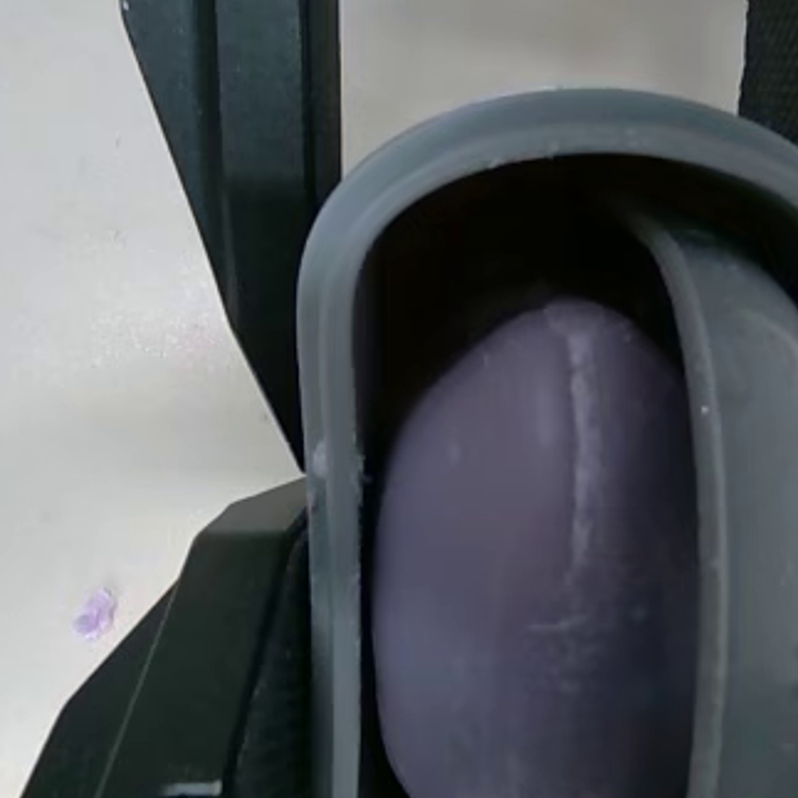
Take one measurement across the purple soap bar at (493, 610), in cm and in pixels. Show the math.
True span ≈ 2.1 cm
Opposite edges: (374, 610), (695, 610)
Span in the image = 695 - 374 = 321 px
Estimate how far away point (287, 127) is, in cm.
7.3
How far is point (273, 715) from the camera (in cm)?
6.2
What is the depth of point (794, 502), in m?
0.058
